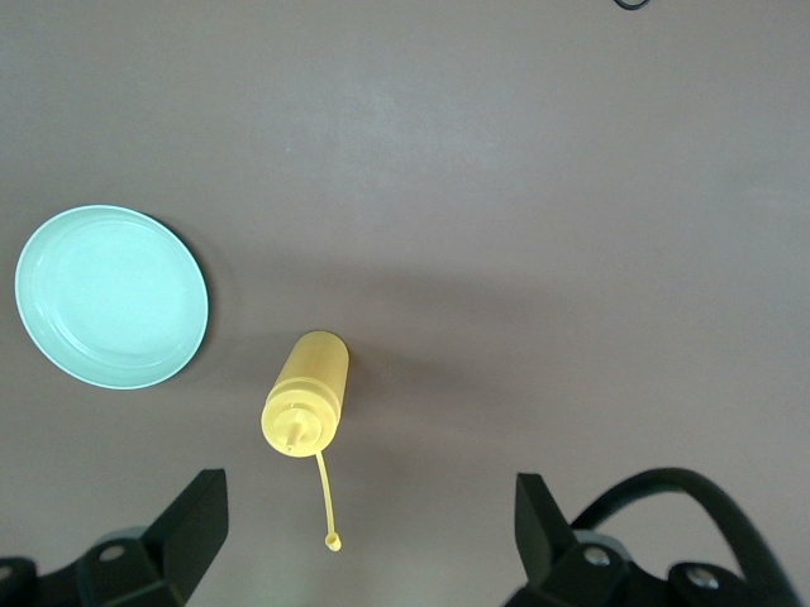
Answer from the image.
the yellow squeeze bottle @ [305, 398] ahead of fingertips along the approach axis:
0.242 m
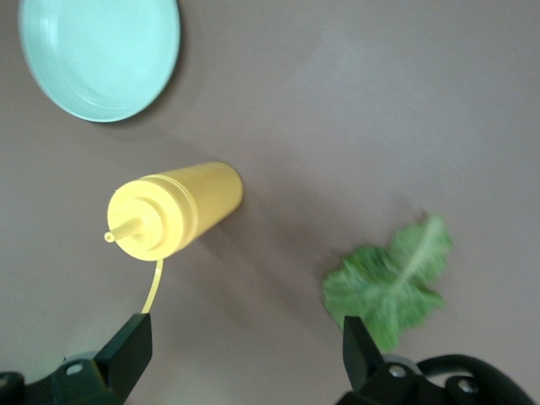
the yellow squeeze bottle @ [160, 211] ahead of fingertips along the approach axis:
0.072 m
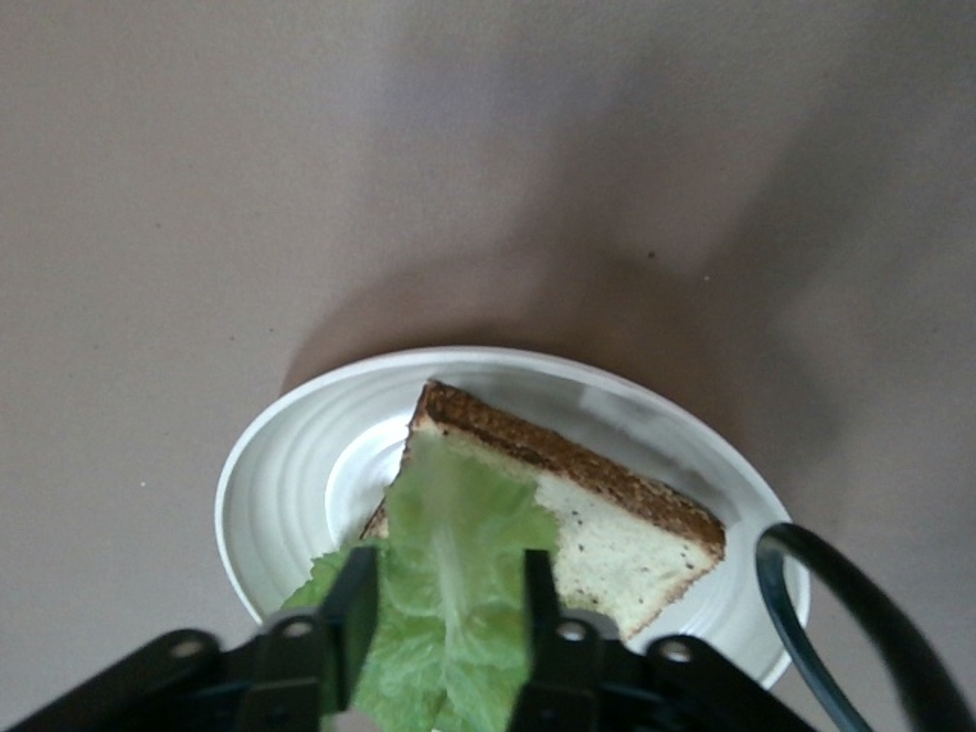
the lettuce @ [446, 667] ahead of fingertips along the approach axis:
0.018 m
